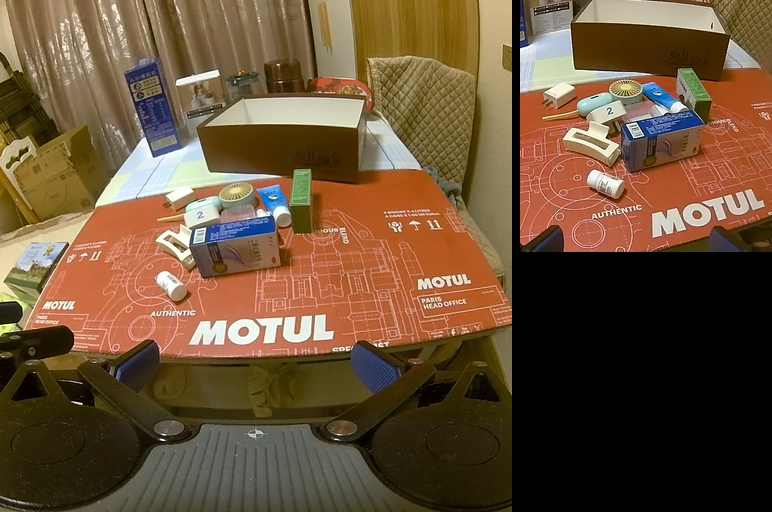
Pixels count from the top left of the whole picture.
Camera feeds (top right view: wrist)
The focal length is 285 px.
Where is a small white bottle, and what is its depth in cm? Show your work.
Position in the image: (606, 182)
Endpoints: (587, 176), (623, 191)
Apparent span = sqrt((623 - 587)^2 + (191 - 176)^2) = 39 px
Real span ≈ 5.4 cm
Distance = focal length * real span / apparent span = 285 * 5.4 / 39 = 39.5 cm
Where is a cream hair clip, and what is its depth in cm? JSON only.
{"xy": [590, 144], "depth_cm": 42.1}
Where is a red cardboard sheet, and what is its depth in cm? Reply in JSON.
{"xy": [740, 155], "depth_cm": 45.8}
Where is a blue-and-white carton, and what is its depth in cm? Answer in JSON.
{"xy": [662, 140], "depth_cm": 39.8}
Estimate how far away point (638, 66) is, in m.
0.611
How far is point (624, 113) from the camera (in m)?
0.466
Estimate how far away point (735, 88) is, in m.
0.607
